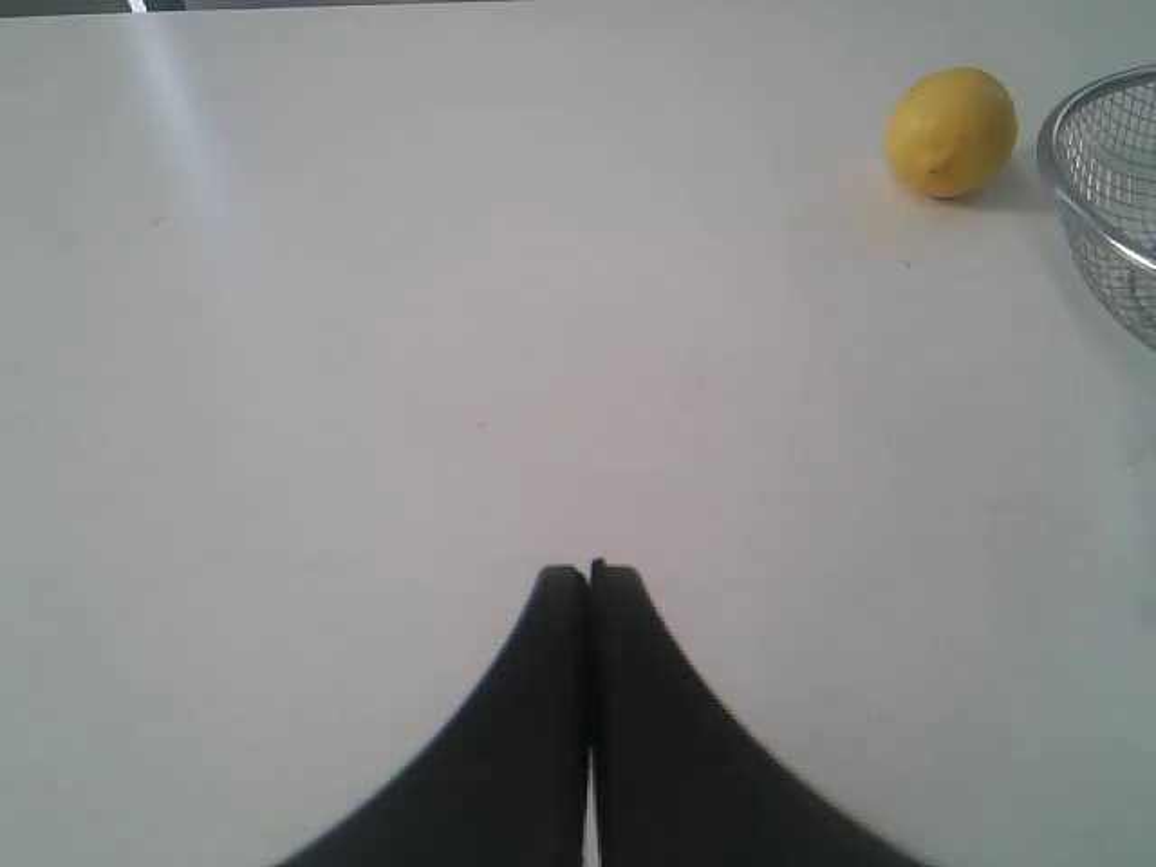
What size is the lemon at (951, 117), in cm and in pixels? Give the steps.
True size ~ 5.3 cm
Edges: (951, 69), (951, 197)
Size in pixels = 197 - 69 = 128 px
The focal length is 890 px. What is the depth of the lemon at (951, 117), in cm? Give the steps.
Depth = focal length * true size / size in pixels = 890 * 5.3 / 128 = 36.9 cm
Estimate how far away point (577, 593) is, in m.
0.107
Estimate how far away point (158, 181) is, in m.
0.457
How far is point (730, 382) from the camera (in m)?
0.328
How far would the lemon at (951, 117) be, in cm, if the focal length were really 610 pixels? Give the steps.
Depth = focal length * true size / size in pixels = 610 * 5.3 / 128 = 25.3 cm
